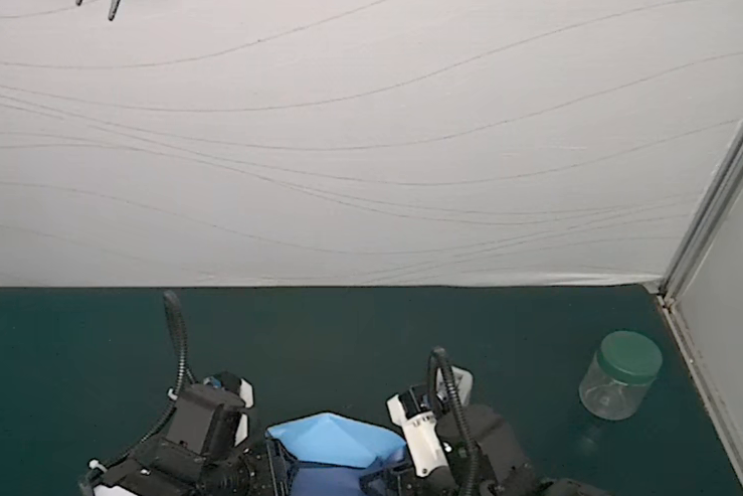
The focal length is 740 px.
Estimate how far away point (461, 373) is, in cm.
108.0
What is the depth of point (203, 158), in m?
1.085
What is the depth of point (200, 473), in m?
0.672
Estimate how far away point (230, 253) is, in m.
1.254
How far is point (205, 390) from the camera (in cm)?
71.9
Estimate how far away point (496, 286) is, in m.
1.264
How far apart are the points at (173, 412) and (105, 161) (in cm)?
53.5
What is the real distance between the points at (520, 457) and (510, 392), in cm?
44.4
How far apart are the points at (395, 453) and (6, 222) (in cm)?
73.9
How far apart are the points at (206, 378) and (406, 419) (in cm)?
22.1
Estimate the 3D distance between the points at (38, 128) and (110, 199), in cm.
15.6
